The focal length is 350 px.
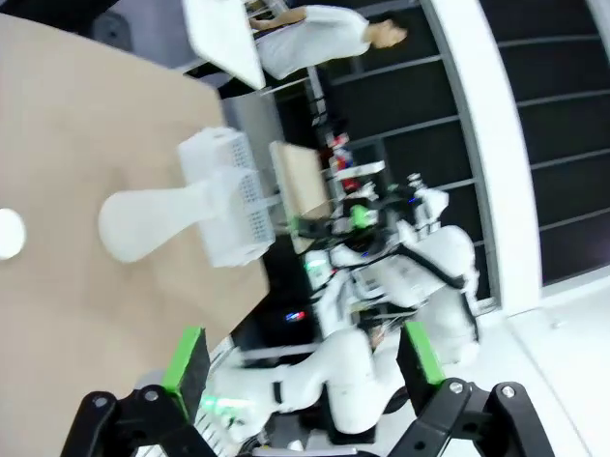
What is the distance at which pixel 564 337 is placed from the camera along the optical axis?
3098 millimetres

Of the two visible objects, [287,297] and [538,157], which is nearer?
[287,297]

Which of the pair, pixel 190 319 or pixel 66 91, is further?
pixel 190 319

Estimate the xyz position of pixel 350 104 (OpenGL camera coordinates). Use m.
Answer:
(0.610, 1.668, -4.494)

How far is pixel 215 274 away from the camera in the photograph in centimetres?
71.4

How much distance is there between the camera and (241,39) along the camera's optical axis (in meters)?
1.247

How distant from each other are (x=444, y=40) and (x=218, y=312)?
451.1 cm

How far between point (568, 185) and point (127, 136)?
5.066m

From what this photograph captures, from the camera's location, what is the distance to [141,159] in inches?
21.82

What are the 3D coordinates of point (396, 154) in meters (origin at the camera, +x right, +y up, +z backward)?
(1.214, 0.988, -4.462)

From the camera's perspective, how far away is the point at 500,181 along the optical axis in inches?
153.38

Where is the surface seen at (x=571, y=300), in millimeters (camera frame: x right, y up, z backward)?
(3581, -953, -3657)

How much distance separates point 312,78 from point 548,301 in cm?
427.0

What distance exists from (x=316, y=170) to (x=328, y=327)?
1150 mm

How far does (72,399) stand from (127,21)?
5.083 ft

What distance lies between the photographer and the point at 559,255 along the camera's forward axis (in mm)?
3968

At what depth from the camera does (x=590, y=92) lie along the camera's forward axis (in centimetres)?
339.6

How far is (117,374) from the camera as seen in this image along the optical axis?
15.47 inches

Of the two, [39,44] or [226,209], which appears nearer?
[39,44]

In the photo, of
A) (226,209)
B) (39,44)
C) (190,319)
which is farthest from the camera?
(226,209)

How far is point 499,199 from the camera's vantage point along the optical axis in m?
3.936

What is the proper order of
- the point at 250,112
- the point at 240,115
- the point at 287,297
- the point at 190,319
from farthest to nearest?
the point at 250,112 → the point at 240,115 → the point at 287,297 → the point at 190,319

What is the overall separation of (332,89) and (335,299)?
10.733 feet
